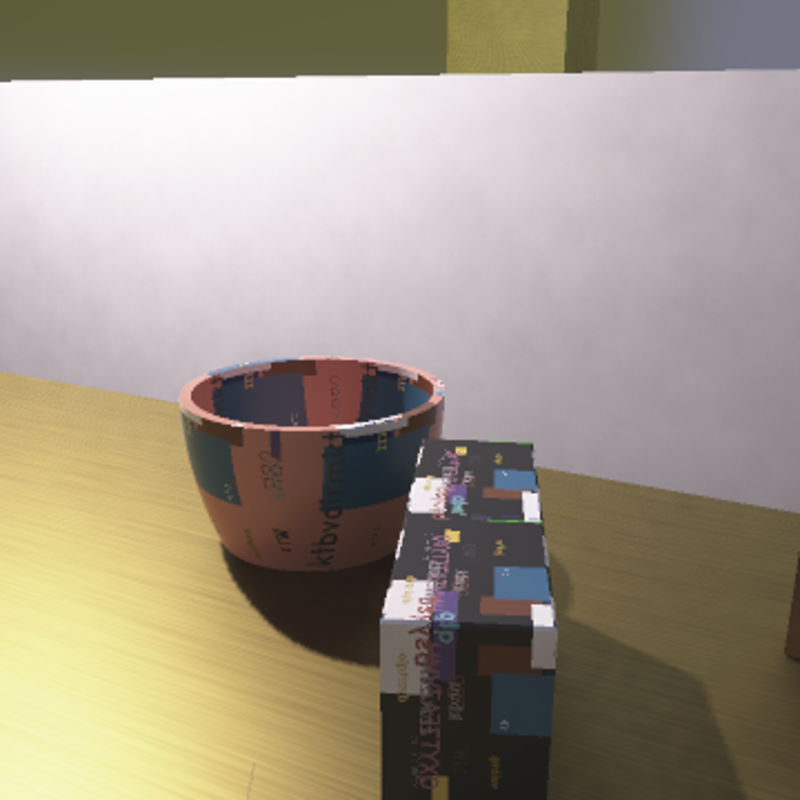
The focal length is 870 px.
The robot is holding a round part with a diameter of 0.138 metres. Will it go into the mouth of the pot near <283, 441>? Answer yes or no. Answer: no
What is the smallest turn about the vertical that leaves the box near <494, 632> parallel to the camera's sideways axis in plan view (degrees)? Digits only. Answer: 84
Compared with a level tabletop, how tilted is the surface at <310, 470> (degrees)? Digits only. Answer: 85
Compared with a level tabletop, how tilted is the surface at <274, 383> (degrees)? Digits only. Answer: 87
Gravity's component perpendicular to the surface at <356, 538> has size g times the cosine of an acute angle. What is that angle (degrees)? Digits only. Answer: 72
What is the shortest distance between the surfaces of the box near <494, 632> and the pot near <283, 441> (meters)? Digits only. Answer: 0.017
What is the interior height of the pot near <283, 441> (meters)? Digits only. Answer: 0.056
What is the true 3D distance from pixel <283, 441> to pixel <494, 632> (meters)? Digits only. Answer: 0.136
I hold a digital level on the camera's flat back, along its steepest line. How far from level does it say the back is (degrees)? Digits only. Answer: 73
